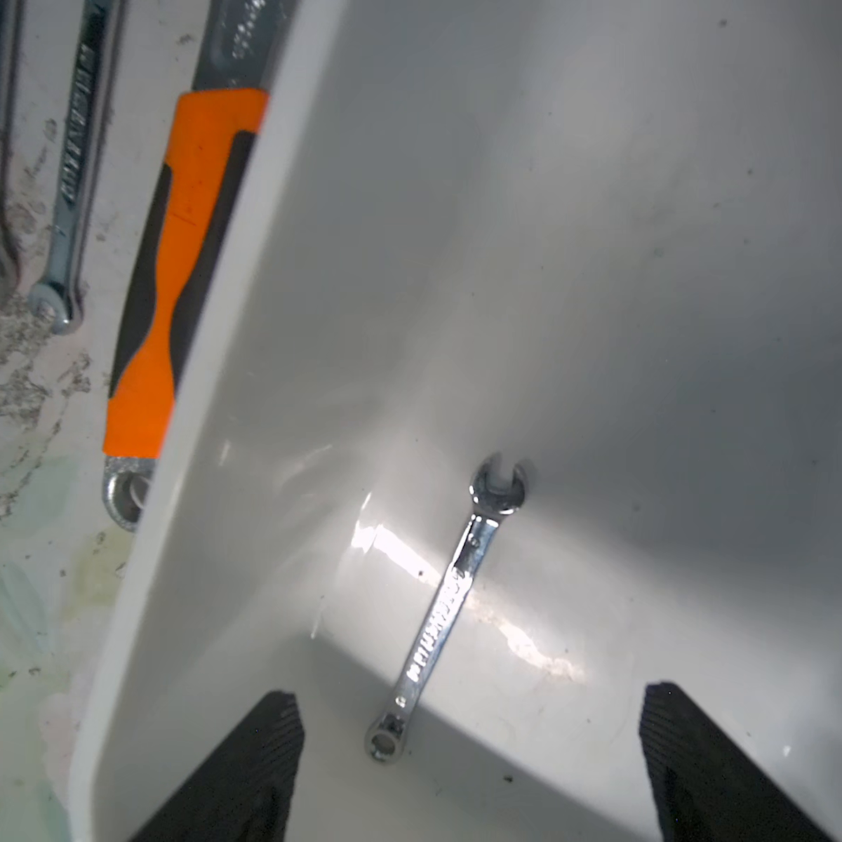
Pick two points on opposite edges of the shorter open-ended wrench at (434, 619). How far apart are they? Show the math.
True size ≈ 8.9 cm
Edge pixels: (369, 754), (499, 486)
Size in pixels = √((499 − 369)² + (754 − 486)²) = 298 px
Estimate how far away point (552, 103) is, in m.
0.111
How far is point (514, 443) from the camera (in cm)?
12.6
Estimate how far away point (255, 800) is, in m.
0.075
